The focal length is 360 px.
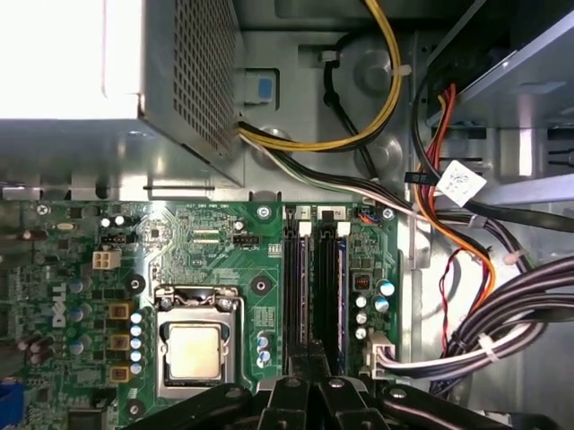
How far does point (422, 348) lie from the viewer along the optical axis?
0.709ft

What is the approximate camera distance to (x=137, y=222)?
8.29 inches

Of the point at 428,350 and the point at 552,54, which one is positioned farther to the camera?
the point at 428,350

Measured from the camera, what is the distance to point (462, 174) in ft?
0.412

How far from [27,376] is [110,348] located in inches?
2.13

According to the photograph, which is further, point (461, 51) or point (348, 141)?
point (348, 141)

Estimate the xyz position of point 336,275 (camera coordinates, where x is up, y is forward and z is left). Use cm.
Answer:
(-3.1, 19.8, -2.9)

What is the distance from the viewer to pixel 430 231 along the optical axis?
0.694 feet

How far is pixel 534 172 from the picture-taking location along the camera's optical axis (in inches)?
8.37

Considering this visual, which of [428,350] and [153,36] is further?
[428,350]

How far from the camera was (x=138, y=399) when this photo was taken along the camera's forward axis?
0.685ft

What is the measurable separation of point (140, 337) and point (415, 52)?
0.235 metres

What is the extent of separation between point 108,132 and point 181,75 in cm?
2.6

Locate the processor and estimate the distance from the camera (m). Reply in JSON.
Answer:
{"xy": [195, 352], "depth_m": 0.203}

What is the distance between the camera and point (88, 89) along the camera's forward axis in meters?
0.069

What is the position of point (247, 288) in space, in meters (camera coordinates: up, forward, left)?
(-0.041, 0.209, 0.022)

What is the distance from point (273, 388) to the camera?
10.5cm

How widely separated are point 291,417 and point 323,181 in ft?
0.469
